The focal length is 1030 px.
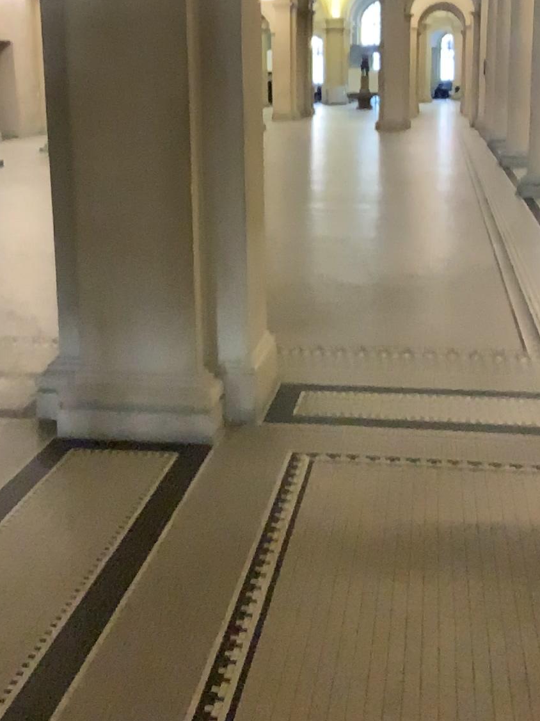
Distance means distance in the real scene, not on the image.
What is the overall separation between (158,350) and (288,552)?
1318mm

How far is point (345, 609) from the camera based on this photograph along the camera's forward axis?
3031mm

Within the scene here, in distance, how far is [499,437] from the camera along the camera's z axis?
4.36 meters

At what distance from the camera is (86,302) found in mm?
4388

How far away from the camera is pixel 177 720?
2547 millimetres

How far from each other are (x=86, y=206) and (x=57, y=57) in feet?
2.07

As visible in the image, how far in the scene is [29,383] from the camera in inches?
193

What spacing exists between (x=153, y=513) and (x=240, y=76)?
1.94m

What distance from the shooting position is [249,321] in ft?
15.3

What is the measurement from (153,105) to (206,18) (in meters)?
0.43

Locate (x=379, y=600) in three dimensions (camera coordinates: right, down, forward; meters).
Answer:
(0.32, 0.69, 3.08)

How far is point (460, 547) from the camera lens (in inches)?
134

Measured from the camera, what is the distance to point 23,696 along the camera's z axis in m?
2.64

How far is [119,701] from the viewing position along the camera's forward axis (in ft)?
8.61

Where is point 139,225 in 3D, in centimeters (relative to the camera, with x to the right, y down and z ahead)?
(-55, -57, 428)

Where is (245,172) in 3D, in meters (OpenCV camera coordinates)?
(-0.11, -0.84, 4.55)
